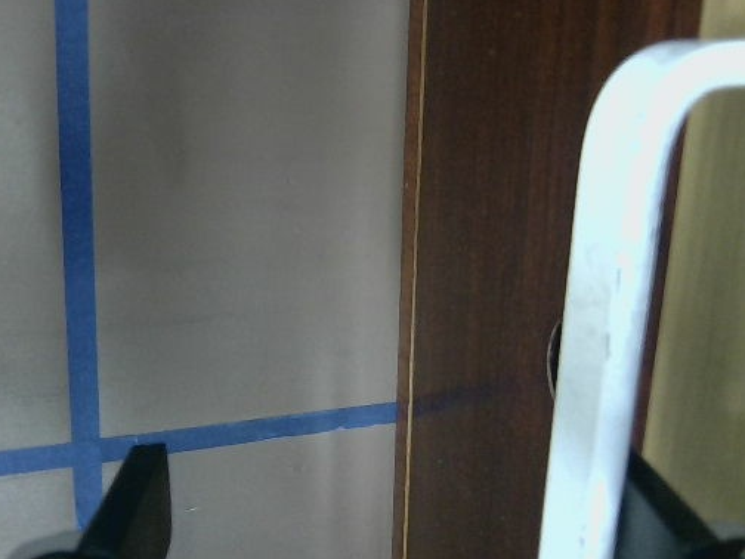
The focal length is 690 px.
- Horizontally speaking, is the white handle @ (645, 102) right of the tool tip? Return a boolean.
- true
